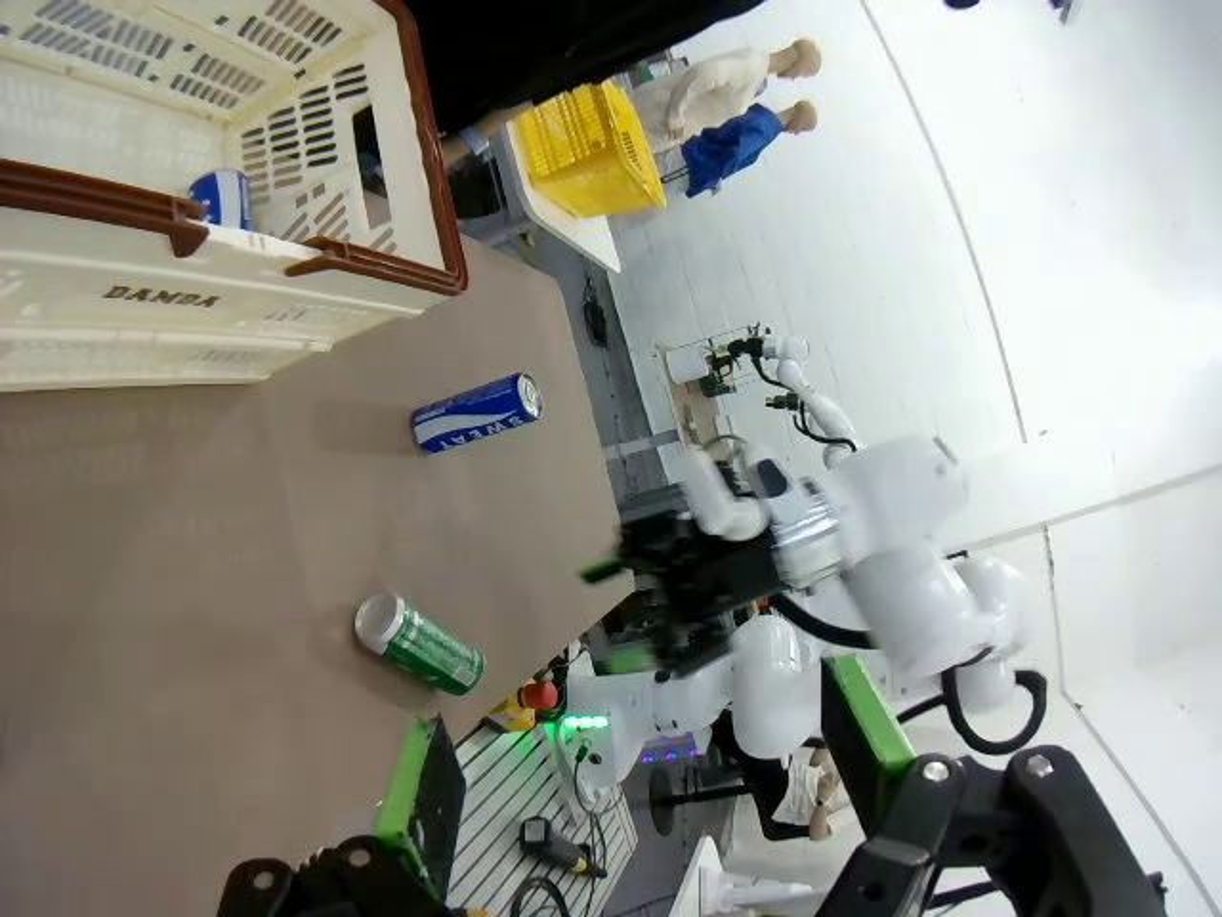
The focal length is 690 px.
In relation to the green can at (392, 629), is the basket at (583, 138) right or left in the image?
right
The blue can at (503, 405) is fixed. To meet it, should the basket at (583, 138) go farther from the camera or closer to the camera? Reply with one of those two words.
closer
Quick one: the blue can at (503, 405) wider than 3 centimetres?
yes
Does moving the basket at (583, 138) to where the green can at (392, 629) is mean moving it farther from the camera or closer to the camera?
closer
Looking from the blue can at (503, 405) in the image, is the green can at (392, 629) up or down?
down
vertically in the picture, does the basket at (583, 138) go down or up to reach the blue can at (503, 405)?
down
